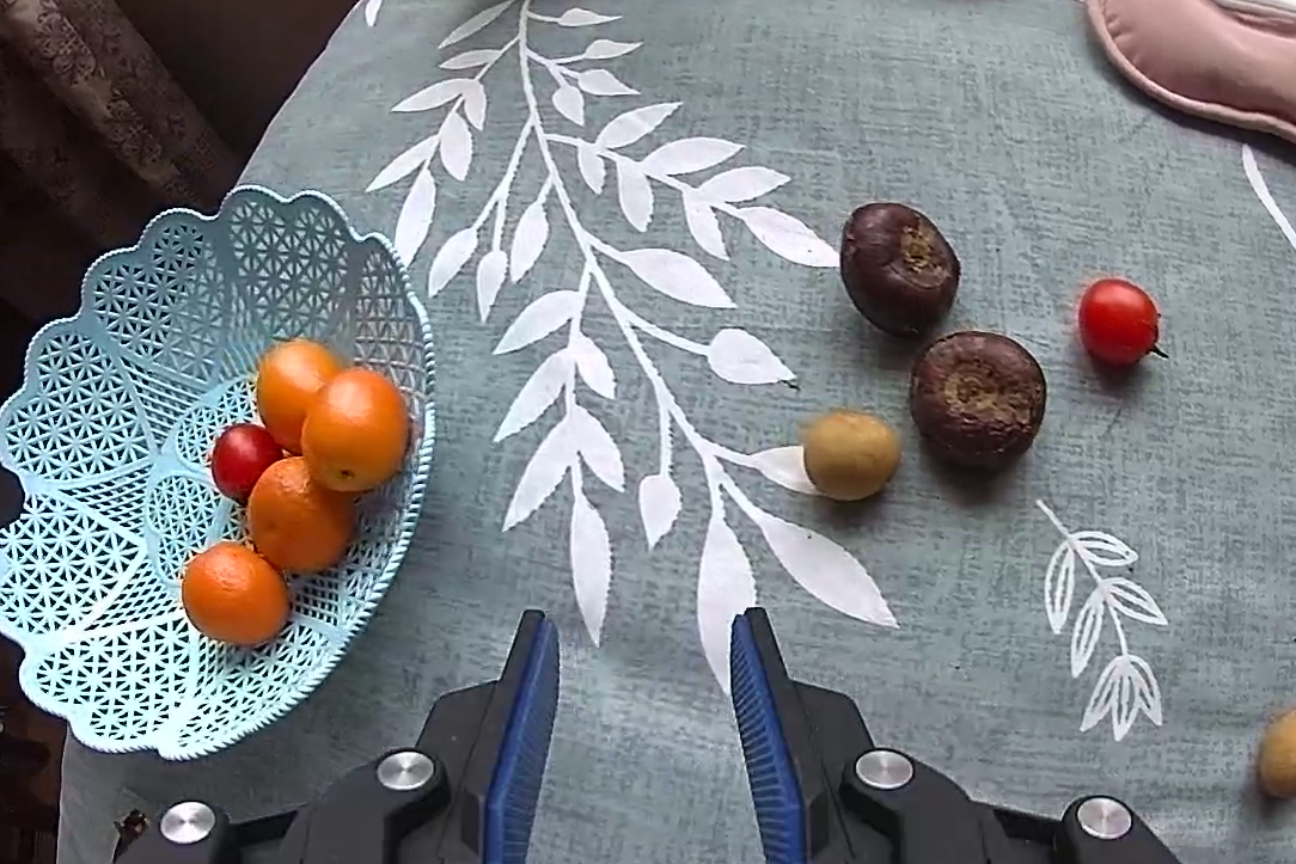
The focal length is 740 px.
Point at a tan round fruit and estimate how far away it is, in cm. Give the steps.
Location: (853, 455)
Endpoints: (804, 455), (899, 455)
Apparent size = 899 - 804 = 95 px
True size: about 2.7 cm
Depth = focal length * true size / apparent size = 740 * 2.7 / 95 = 21.0 cm
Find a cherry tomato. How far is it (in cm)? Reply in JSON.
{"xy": [1118, 320], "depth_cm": 19.1}
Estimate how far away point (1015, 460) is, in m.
0.205
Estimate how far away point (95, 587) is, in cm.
23.7
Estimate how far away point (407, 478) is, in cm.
21.8
